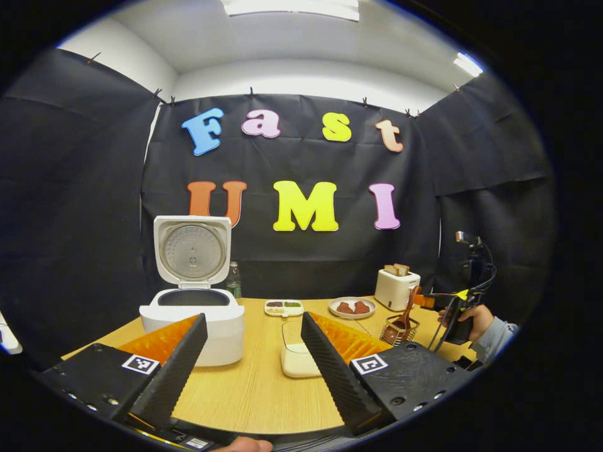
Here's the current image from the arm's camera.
estimated 3D distance, the spot at pixel 194,231 to the spot at pixel 149,217: 59 cm
closest between the spot at pixel 224,376 and the spot at pixel 213,161: the spot at pixel 224,376
camera range to the spot at pixel 194,231: 53 cm
Distance (the spot at pixel 213,161, the spot at pixel 224,376): 109 cm
the spot at pixel 330,268 to the spot at pixel 226,122 dist: 110 cm
